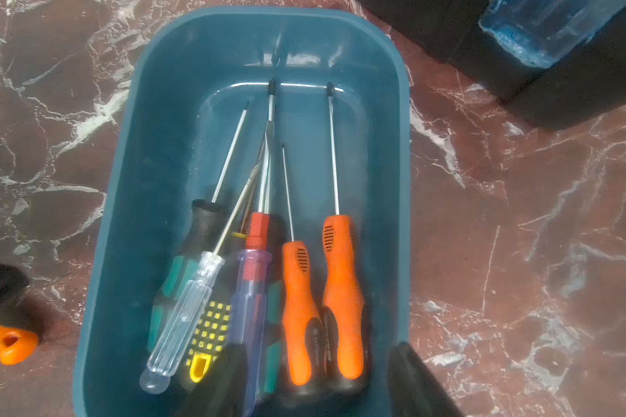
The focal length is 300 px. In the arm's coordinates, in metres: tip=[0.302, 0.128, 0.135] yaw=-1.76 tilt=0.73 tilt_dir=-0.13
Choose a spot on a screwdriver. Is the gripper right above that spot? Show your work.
Screwdriver: at (344, 315)
Where the gripper would land: (325, 316)
Offset right in the image ≈ 0.012 m
Offset up in the image ≈ 0.000 m
Image right, in the arm's axes = (cos(yaw), sin(yaw)) = (cos(-1.76), sin(-1.76)) = (-0.188, -0.982)
Image up, in the arm's axes = (-sin(yaw), cos(yaw)) = (0.982, -0.188)
Move = offset right · image right + offset up · image up = 0.012 · (-0.188, -0.982) + 0.000 · (0.982, -0.188) = (-0.002, -0.012) m
New position = tip + move = (0.302, 0.128) + (-0.002, -0.012) = (0.300, 0.116) m
Distance to move = √((-0.002)² + (-0.012)²) = 0.012 m
Lined up (within 0.02 m)? 0.012 < 0.02, so yes
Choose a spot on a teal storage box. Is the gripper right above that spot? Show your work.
Teal storage box: at (210, 61)
Where the gripper would land: (325, 316)
Offset right in the image ≈ -0.082 m
Offset up in the image ≈ 0.161 m
Image right, in the arm's axes = (cos(yaw), sin(yaw)) = (cos(-1.76), sin(-1.76)) = (-0.188, -0.982)
Image up, in the arm's axes = (-sin(yaw), cos(yaw)) = (0.982, -0.188)
Move = offset right · image right + offset up · image up = -0.082 · (-0.188, -0.982) + 0.161 · (0.982, -0.188) = (0.174, 0.050) m
New position = tip + move = (0.302, 0.128) + (0.174, 0.050) = (0.476, 0.178) m
Distance to move = √(0.174² + 0.050²) = 0.181 m
Lined up (within 0.02 m)? 0.181 ≥ 0.02, so no
